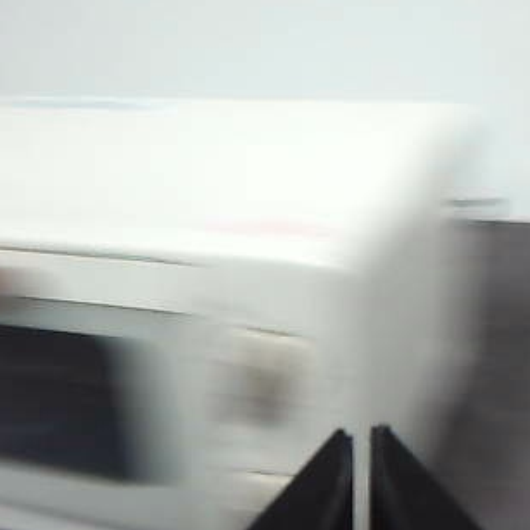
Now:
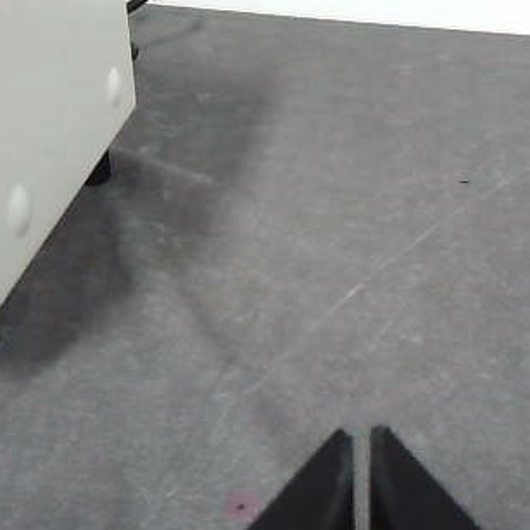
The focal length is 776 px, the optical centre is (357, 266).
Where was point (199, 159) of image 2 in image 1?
[503, 394]
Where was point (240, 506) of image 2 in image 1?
out of view
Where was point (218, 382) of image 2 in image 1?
out of view
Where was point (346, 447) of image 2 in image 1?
on the gripper
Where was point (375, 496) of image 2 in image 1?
on the gripper
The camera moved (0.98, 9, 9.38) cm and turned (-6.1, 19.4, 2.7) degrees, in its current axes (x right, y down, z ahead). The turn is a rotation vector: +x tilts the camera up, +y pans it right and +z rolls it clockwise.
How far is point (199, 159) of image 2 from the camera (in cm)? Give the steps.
In image 1: (503, 394)
Lens distortion: small
Without the rotation = (503, 394) rotated by (6.1, -19.4, -2.7) degrees = (241, 308)
Shift in y = 308 - 159 = 149 px
Pixels from centre = 308 - 266 = 42 px
Depth = (focal length · move down - pixels from centre · move ahead) / shift = (776 · 9 - 42 · 9.38) / 149 = (6984 - 393.96) / 149 = 6590.04 / 149 = 44.2 cm
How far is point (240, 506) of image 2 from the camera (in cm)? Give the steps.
In image 1: out of view, so can't triangulate
Depth ≈ 24.9 cm
